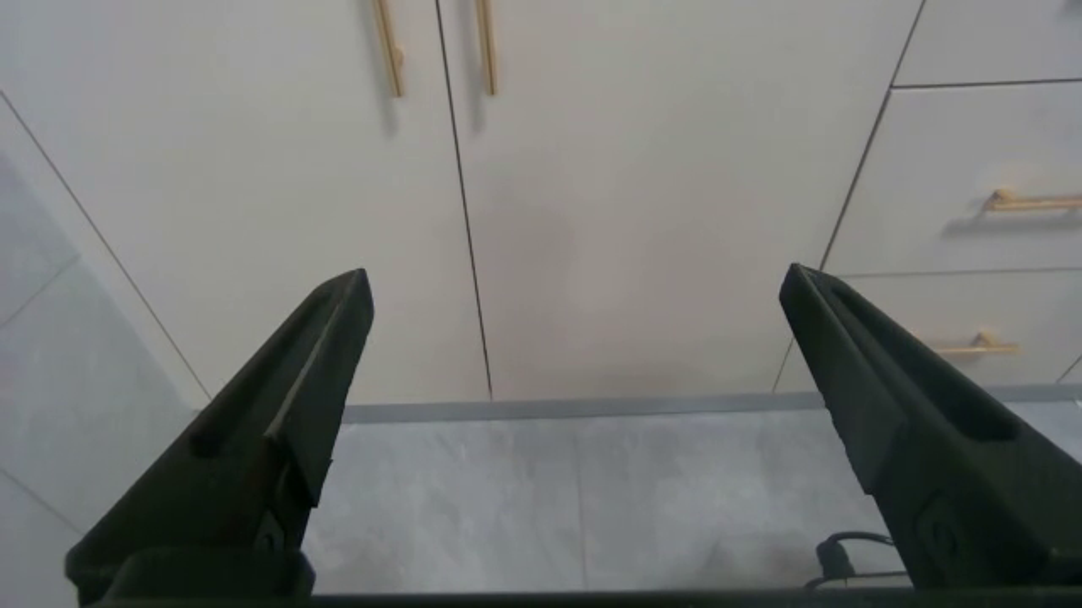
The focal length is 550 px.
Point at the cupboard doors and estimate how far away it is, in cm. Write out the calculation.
Position in the image: (558, 186)
Endpoints: (470, 199), (842, 199)
Size in the image = 842 - 470 = 372 px
True size ≈ 38.3 cm
Depth = focal length × true size / size in the image = 550 × 38.3 / 372 = 56.6 cm
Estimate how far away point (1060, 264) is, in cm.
63.3
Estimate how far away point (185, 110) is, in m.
0.484
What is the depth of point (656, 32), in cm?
45.1
